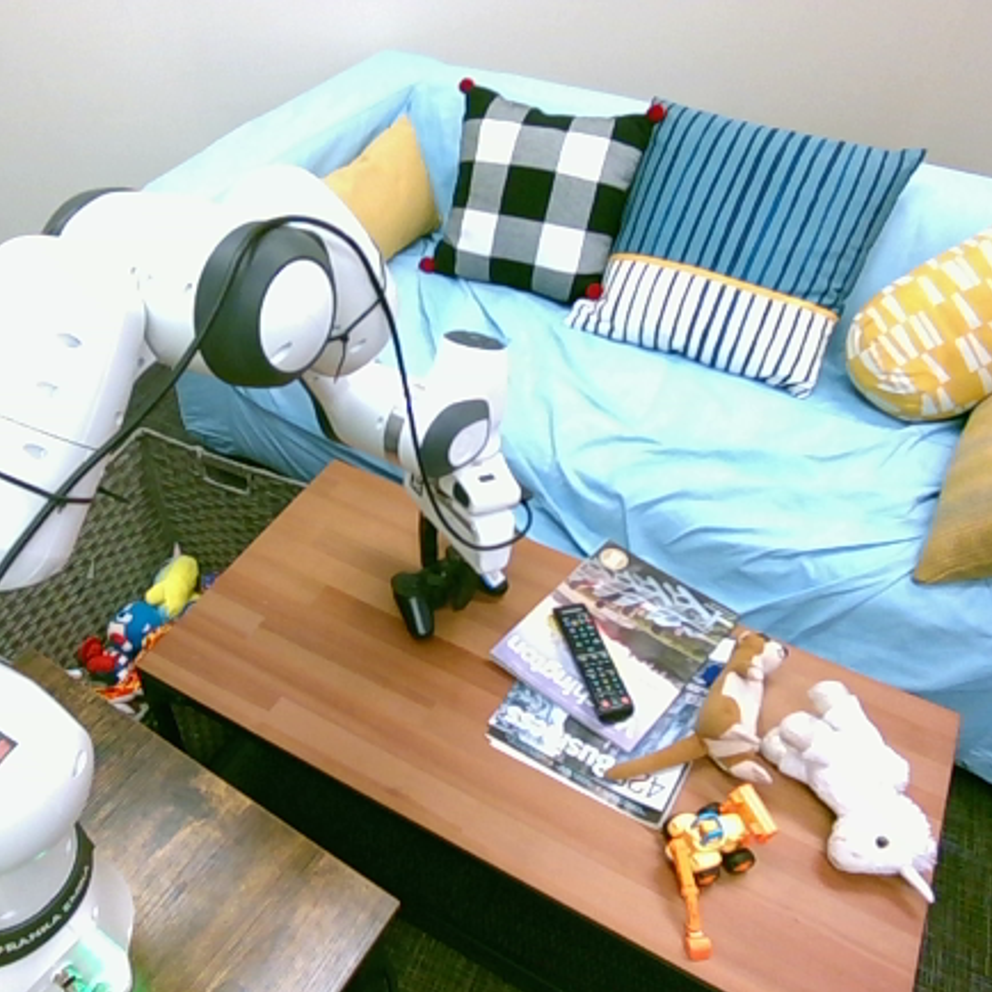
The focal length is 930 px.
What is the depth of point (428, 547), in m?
1.228
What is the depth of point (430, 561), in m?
1.243
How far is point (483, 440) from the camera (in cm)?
99.6
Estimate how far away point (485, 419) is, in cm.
98.1
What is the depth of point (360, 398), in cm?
98.6
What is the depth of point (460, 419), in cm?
95.4
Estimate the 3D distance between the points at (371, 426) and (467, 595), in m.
0.294
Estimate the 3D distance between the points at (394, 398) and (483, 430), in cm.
10.1
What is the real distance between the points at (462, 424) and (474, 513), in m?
0.131
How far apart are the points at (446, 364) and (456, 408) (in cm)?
5.9
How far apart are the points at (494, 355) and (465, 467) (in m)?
0.125
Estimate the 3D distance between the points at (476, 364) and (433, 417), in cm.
8.5
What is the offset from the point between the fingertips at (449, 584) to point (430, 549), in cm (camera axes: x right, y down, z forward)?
-2.4, -4.5, 0.6
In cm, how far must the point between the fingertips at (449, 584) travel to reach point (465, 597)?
5.4
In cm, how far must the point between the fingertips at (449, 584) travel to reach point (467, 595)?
5.5
